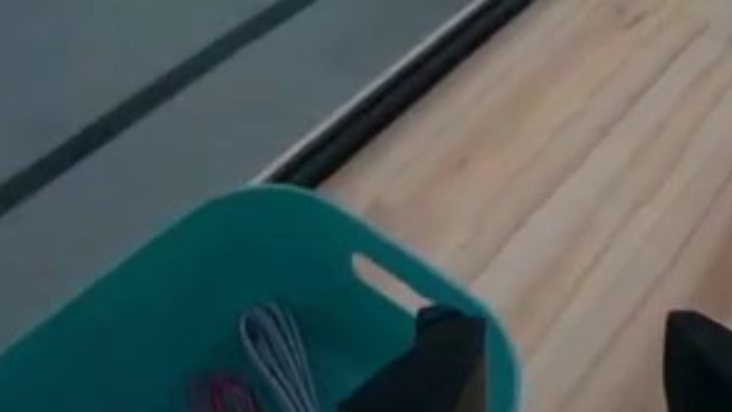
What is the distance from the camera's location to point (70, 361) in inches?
15.42

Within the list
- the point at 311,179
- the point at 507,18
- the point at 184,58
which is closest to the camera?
the point at 311,179

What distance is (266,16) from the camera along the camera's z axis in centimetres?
203.1

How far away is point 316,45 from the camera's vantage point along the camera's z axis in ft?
6.37

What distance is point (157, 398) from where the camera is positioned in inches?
17.36

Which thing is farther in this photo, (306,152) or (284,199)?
(306,152)

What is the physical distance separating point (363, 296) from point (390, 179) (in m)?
0.15

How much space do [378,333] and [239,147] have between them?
135.0 cm

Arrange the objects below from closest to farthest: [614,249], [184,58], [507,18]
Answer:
[614,249] → [507,18] → [184,58]

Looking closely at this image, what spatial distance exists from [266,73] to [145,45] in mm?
305

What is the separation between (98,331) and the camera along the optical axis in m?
0.40

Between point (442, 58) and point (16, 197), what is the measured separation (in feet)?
4.28

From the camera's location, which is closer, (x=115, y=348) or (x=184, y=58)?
(x=115, y=348)

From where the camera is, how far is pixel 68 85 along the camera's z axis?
6.270ft

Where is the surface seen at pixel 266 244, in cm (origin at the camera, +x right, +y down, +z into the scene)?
(-4.8, 2.0, 42.8)

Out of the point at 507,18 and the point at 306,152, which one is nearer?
the point at 306,152

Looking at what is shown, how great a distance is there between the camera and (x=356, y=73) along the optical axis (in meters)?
1.87

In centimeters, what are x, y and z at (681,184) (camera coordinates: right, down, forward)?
(22.2, -1.5, 53.8)

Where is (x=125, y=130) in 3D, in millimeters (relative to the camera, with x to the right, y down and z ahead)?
(-491, -158, 1805)

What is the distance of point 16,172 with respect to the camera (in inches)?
68.99

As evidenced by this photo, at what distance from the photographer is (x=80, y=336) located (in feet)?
1.28

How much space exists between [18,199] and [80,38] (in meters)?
0.49

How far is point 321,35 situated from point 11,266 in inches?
32.70
